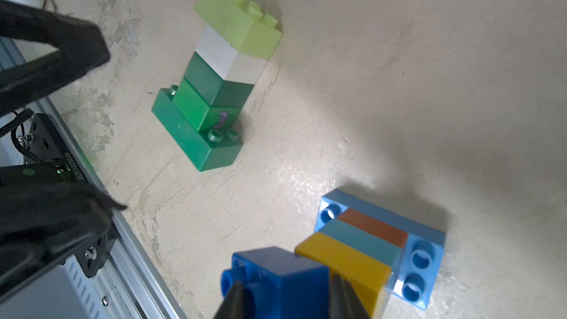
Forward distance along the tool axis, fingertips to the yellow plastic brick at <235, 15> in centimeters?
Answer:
12.3 cm.
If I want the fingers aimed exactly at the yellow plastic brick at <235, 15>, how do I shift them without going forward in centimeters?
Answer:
Left 3.4 cm, up 6.9 cm.
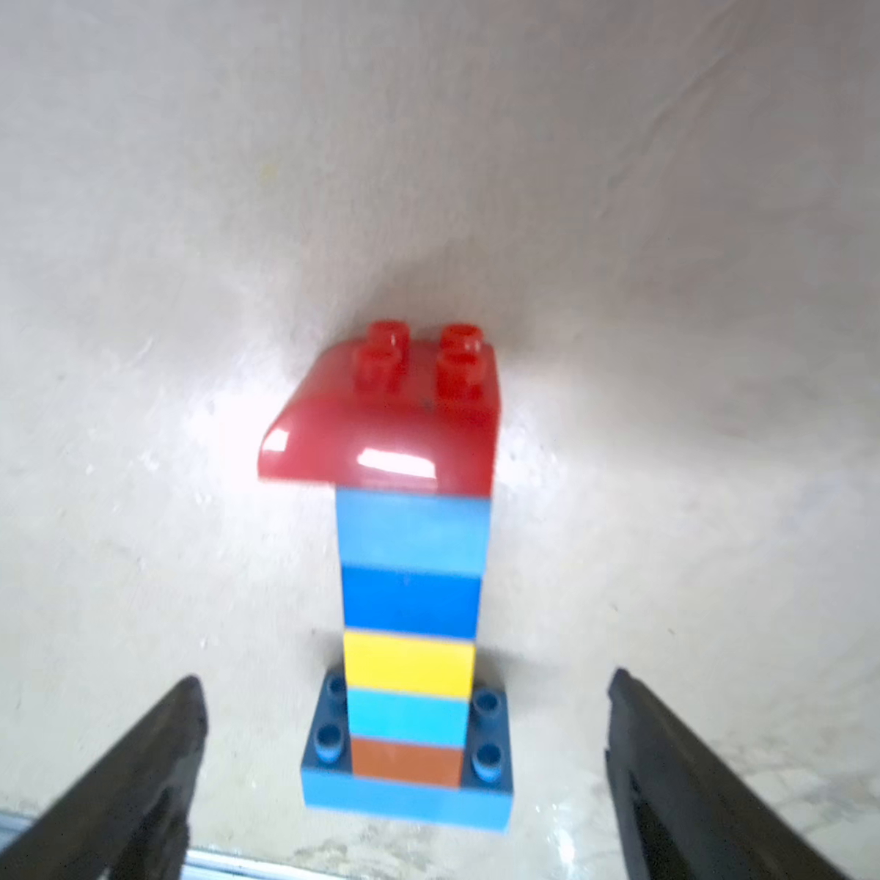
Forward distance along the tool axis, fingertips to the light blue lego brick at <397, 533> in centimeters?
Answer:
2.2 cm.
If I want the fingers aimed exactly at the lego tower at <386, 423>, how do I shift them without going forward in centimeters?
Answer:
Left 0.5 cm, up 4.9 cm.
